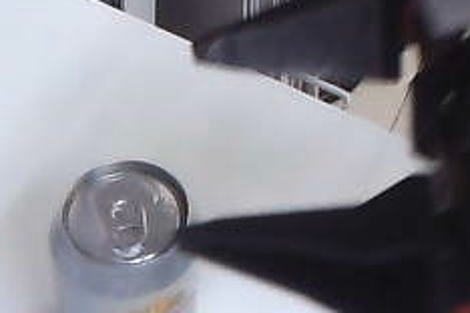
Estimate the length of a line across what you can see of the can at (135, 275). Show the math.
Actual size ≈ 5.3 cm
Opposite edges: (61, 281), (188, 272)
Size in pixels = sqrt((188 - 61)^2 + (281 - 272)^2) = 127 px
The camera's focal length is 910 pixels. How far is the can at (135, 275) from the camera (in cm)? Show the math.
Distance = focal length * actual size / size in pixels = 910 * 5.3 / 127 = 38.0 cm
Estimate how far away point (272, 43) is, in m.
0.314
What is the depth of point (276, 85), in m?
0.598
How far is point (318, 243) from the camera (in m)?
0.255
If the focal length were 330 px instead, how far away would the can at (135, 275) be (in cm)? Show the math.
Distance = focal length * actual size / size in pixels = 330 * 5.3 / 127 = 13.8 cm
